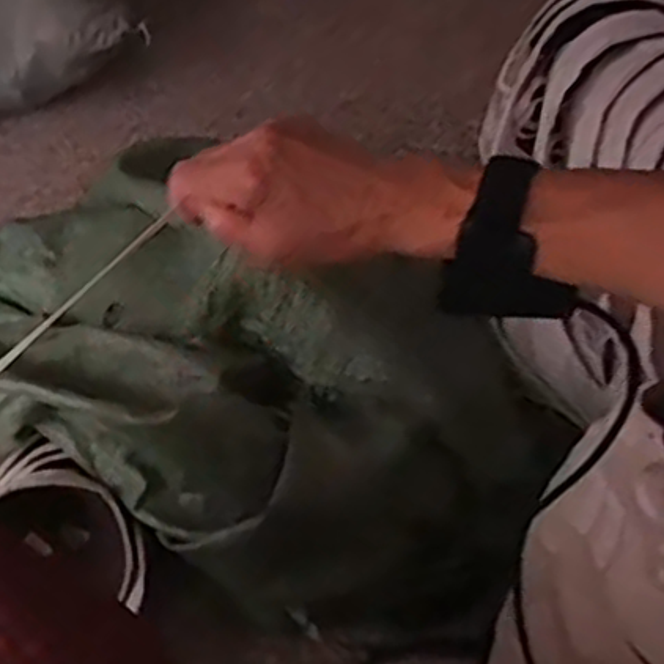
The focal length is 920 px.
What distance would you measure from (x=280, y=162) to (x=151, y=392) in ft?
1.21

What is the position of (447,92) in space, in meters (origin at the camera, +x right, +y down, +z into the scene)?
(0.170, -0.363, 1.409)

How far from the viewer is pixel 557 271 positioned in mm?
468

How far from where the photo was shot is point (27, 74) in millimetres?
1297

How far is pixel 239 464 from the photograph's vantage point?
28.42 inches

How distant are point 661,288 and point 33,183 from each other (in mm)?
1033

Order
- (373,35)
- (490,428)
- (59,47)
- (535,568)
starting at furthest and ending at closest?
(373,35), (59,47), (490,428), (535,568)

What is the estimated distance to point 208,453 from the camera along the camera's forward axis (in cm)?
71.9

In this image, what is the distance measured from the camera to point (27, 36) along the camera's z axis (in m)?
1.28

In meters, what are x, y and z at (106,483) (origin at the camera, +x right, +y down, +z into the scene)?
(-0.197, 0.131, 0.802)

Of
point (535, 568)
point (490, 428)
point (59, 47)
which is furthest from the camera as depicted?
point (59, 47)

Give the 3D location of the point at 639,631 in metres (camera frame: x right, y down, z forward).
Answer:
(0.192, 0.190, 0.672)

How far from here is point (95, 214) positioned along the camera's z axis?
0.99 m

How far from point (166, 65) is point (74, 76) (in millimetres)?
164

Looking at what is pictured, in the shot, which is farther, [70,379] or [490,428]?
[490,428]

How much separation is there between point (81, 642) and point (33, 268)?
0.62 meters

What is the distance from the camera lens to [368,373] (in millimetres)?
803

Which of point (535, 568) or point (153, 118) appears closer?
point (535, 568)

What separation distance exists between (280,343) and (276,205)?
0.36m

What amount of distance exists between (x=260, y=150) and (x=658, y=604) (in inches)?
16.38

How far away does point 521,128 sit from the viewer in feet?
2.89

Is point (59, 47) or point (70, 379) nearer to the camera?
point (70, 379)

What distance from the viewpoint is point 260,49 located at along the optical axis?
1.46 m
